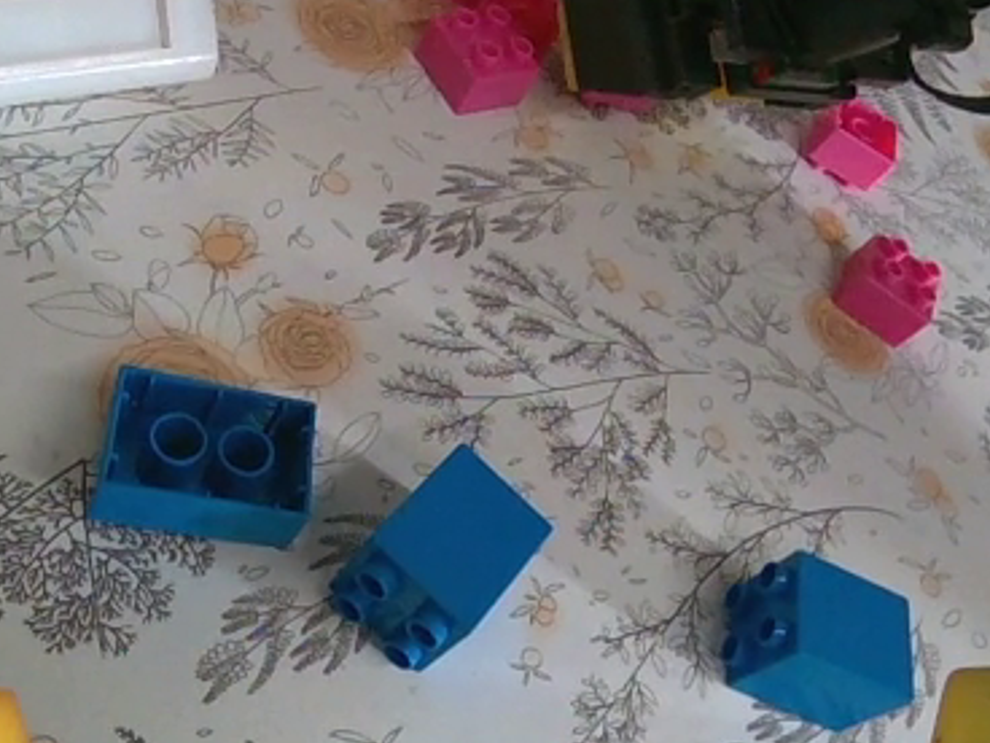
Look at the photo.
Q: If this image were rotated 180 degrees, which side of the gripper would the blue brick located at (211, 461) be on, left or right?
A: Right.
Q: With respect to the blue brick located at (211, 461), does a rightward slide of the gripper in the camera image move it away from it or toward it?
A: Away from it.
